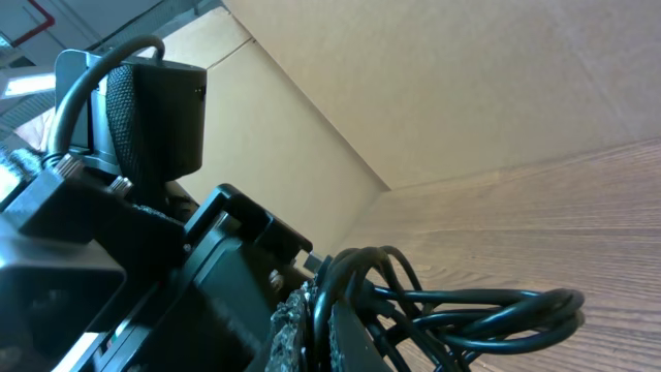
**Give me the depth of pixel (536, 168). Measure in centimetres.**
59.8 cm

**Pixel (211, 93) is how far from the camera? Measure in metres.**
1.007 m

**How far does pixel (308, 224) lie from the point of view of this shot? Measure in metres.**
1.050 m

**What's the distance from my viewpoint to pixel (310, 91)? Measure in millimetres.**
1001 mm

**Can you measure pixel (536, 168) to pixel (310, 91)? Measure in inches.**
25.1 in

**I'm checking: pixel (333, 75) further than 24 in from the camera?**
Yes

